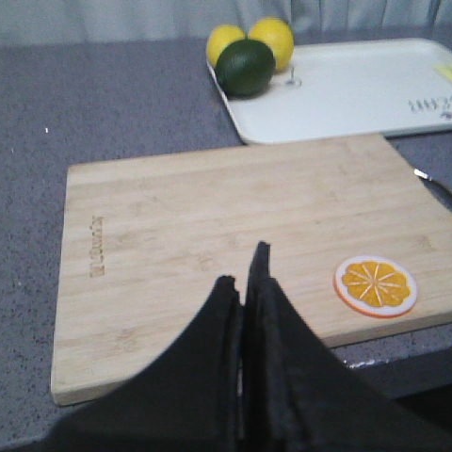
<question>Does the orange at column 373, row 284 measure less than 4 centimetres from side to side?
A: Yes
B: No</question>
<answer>B</answer>
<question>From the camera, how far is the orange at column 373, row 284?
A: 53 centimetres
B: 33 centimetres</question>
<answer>B</answer>
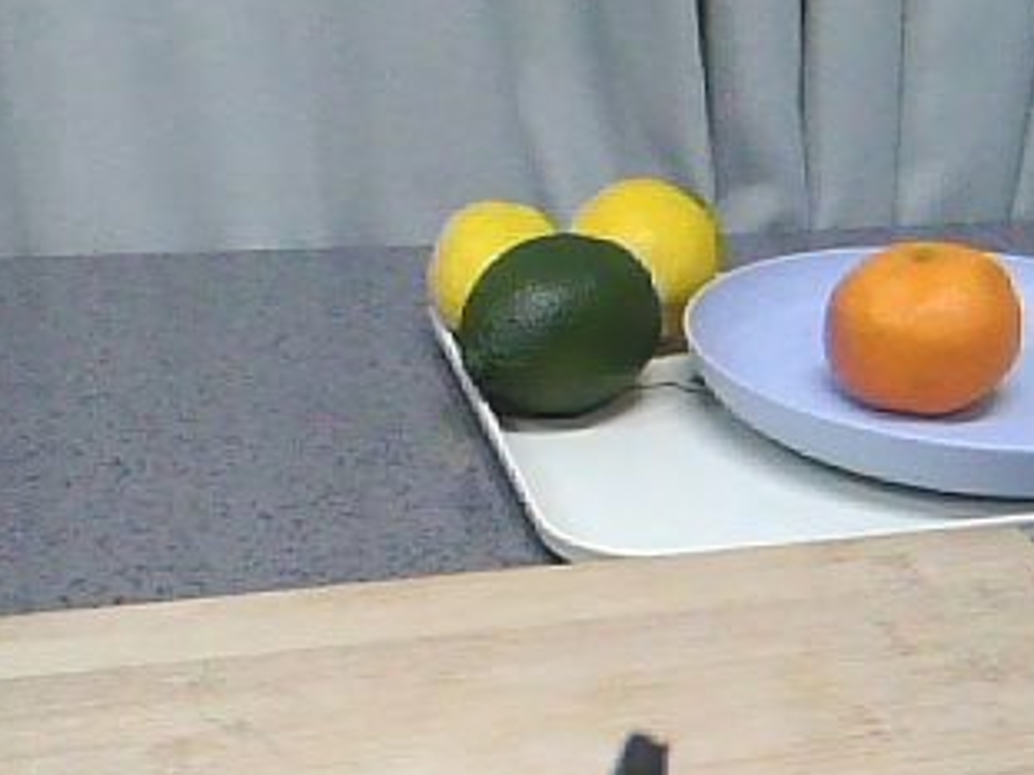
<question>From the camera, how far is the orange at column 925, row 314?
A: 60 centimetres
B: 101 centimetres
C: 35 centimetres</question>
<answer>A</answer>
